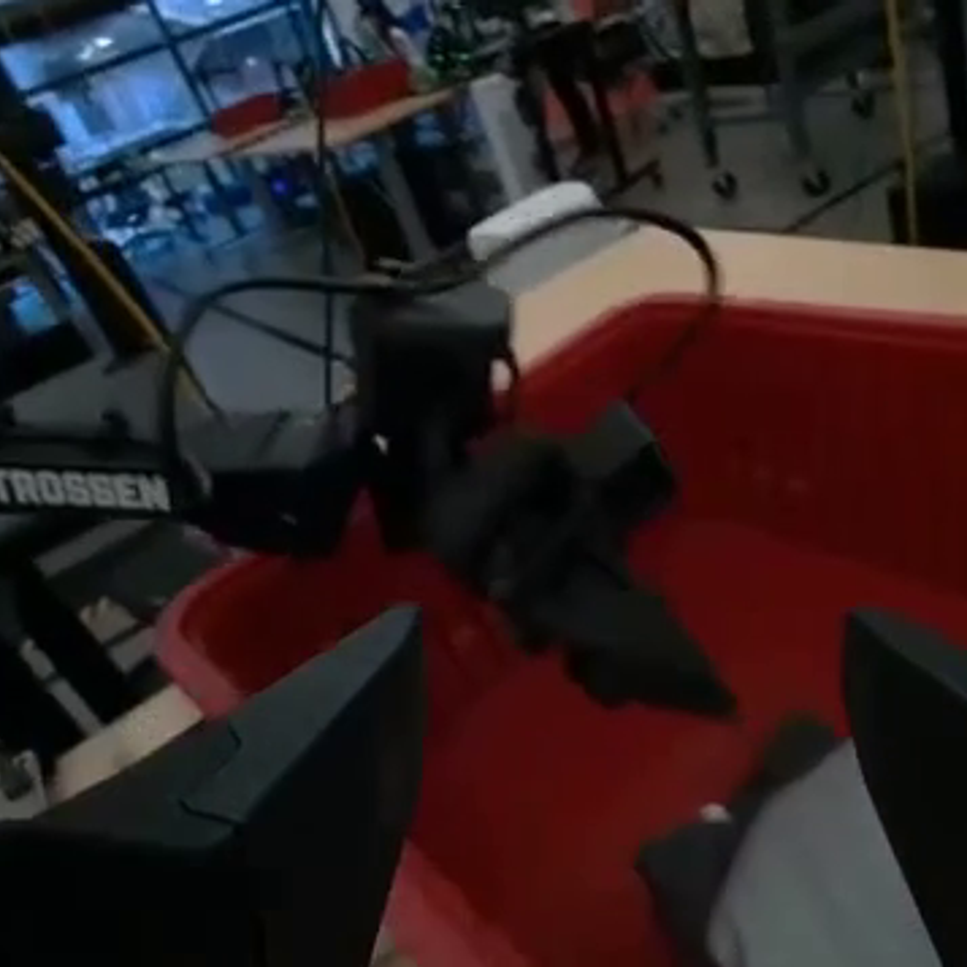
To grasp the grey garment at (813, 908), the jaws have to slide right.
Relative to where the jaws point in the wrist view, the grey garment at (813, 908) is 9.4 inches down.
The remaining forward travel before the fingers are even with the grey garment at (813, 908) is 7.6 inches.
